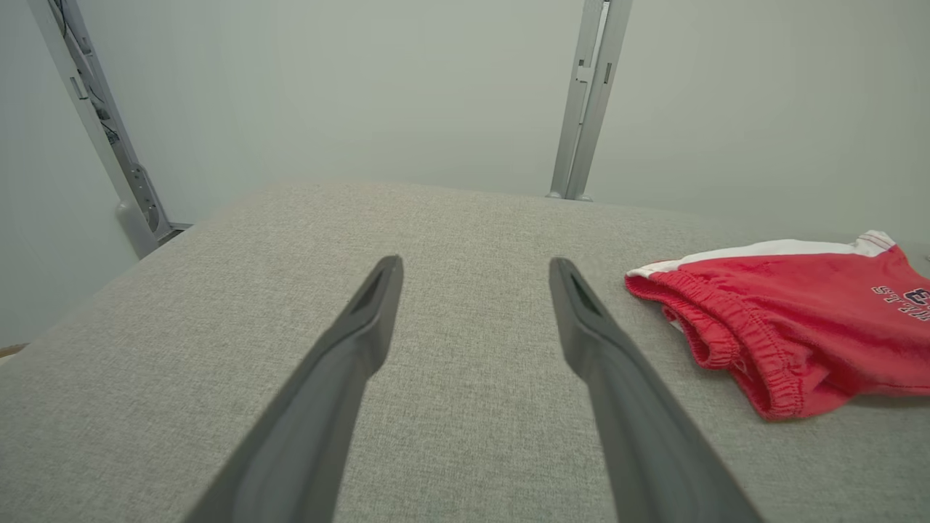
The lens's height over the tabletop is 19.7 cm.
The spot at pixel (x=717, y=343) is 2.8 cm above the tabletop.
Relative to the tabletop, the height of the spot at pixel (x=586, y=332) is 13.5 cm.
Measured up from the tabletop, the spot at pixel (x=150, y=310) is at 0.0 cm.
